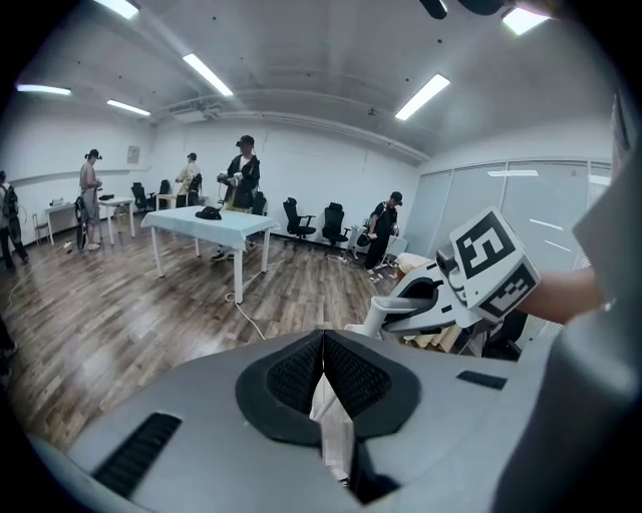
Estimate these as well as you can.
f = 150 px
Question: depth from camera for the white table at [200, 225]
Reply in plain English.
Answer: The range from the camera to the white table at [200, 225] is 1.06 metres.

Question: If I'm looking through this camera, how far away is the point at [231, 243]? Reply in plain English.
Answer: The range from the camera to the point at [231, 243] is 1.11 metres.

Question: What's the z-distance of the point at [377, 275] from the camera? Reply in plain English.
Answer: The point at [377, 275] appears at a camera distance of 2.95 metres.

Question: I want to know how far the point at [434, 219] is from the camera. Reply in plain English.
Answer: In this image, the depth of the point at [434, 219] is roughly 2.52 metres.

